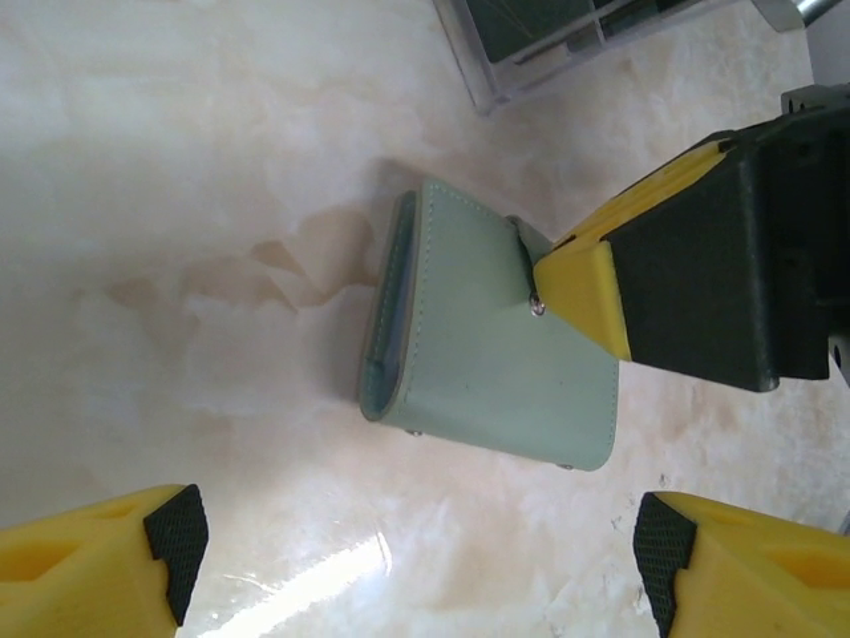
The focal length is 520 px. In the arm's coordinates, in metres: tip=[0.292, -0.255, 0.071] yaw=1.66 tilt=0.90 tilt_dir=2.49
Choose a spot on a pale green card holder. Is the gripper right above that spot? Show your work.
Pale green card holder: at (461, 366)
Spot straight below the gripper: (278, 479)
Error right in the picture ≈ 0.042 m
Error up in the picture ≈ 0.031 m
Picture right, in the arm's axes = (cos(yaw), sin(yaw)) = (cos(1.66), sin(1.66)) = (-0.089, 0.996)
Picture up, in the arm's axes = (-sin(yaw), cos(yaw)) = (-0.996, -0.089)
Move = error right × picture right + error up × picture up = 0.042 × (-0.089, 0.996) + 0.031 × (-0.996, -0.089) = (-0.035, 0.039) m
Goal = tip + move = (0.292, -0.255) + (-0.035, 0.039) = (0.257, -0.216) m
Distance to move = √((-0.035)² + 0.039²) = 0.052 m
Lined up (within 0.02 m)? 0.052 ≥ 0.02, so no
